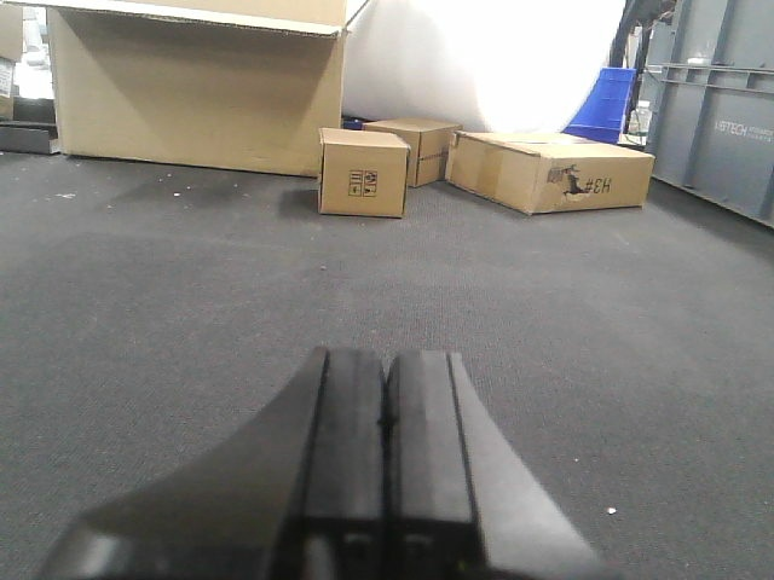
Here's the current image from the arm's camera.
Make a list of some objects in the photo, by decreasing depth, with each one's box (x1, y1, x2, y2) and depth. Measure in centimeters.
blue plastic bin: [564, 68, 636, 144]; 143.2 cm
large white plastic bag: [343, 0, 624, 132]; 103.3 cm
gray plastic crate: [647, 0, 774, 226]; 103.2 cm
brown cardboard box: [363, 118, 462, 187]; 97.4 cm
brown cardboard box: [12, 0, 346, 176]; 93.2 cm
brown cardboard box: [446, 132, 654, 214]; 87.2 cm
brown cardboard box: [318, 128, 410, 218]; 76.3 cm

